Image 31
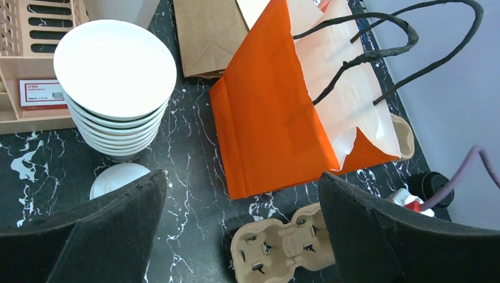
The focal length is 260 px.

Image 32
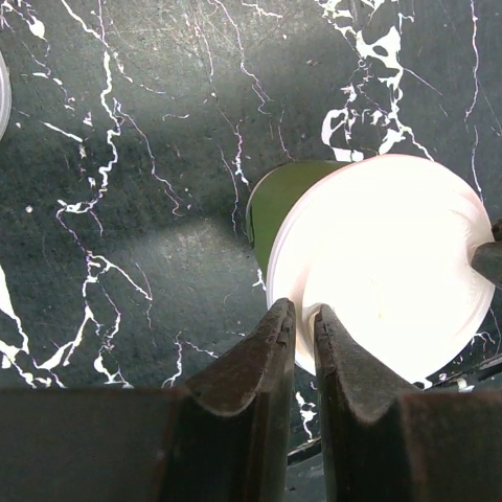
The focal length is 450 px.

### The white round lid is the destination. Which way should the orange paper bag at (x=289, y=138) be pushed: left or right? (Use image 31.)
left

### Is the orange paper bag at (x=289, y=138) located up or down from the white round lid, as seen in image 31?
down

